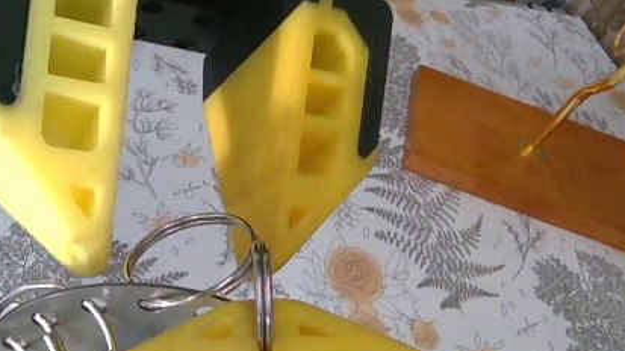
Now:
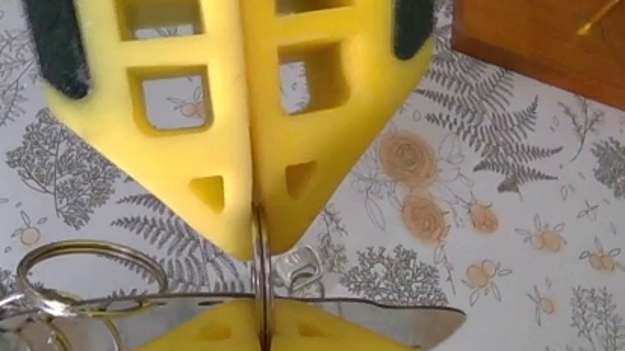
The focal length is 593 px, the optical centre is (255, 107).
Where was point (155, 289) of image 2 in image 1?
out of view
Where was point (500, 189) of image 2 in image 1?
[442, 306]
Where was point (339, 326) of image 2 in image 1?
on the gripper
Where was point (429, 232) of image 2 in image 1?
hidden
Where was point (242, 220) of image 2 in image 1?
moved
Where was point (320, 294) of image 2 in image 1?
out of view
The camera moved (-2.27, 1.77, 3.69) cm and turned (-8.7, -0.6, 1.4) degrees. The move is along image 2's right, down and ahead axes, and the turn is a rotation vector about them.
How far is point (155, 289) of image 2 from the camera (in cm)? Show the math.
In image 1: out of view, so can't triangulate
Estimated depth ≈ 29.1 cm
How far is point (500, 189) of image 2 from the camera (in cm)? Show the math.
In image 1: (442, 306)
Lens distortion: small
Without the rotation = (442, 306) rotated by (8.7, 0.6, -1.4) degrees = (445, 206)
Parallax in x = 445 - 500 = -55 px
Pixels from centre = 445 - 255 = 190 px
Depth = (focal length × move right - pixels from centre × move ahead) / parallax = (593 × (-2.27) - 190 × 3.69) / (-55) = (-1346.11 - 701.1) / (-55) = -2047.21 / (-55) = 37.2 cm
